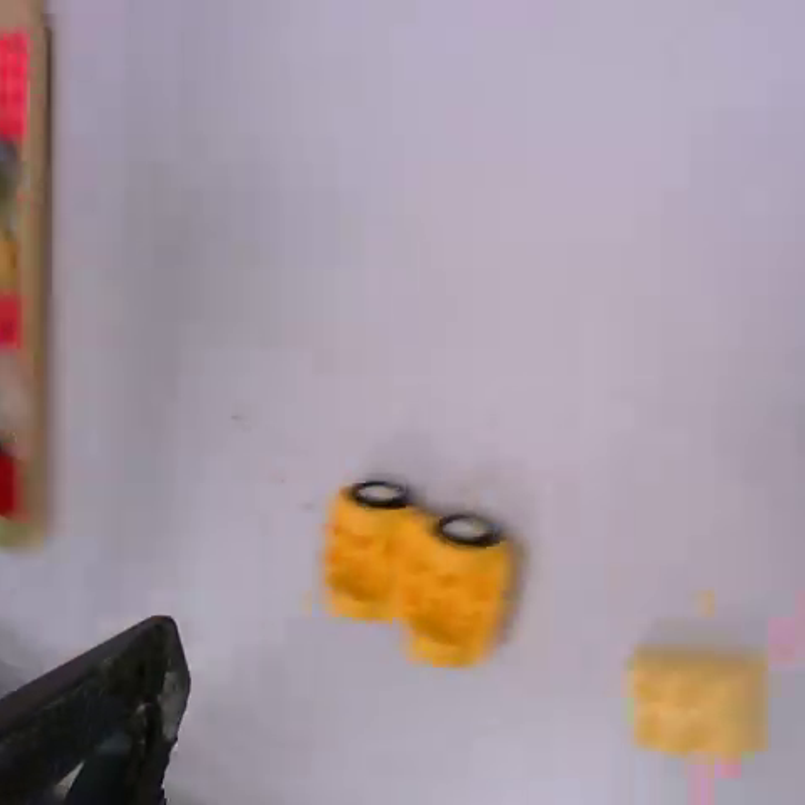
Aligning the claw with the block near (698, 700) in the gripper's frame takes 7.5 centimetres right and 13.8 centimetres down.
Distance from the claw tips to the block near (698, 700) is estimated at 19.0 centimetres.
